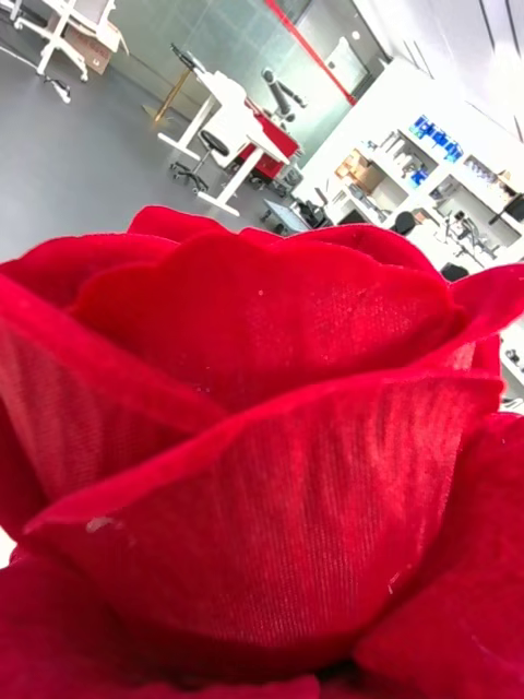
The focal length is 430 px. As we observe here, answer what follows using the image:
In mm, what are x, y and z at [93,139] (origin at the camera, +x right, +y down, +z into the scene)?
(-1365, -1733, 3486)

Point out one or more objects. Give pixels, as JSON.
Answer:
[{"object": "velvety deep-red artificial rose", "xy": [263, 438]}]

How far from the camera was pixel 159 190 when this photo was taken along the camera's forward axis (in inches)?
142.70

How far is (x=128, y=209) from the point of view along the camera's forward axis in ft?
10.05

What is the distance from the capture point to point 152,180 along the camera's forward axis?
12.022ft

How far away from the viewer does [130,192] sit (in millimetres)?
3265

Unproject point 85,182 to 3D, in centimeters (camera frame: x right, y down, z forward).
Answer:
(-120.1, -115.6, 293.7)

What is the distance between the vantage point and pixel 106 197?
2.98 meters

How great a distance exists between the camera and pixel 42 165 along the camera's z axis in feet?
9.00

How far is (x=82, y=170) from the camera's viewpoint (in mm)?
3021

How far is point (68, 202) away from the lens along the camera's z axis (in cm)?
264.1
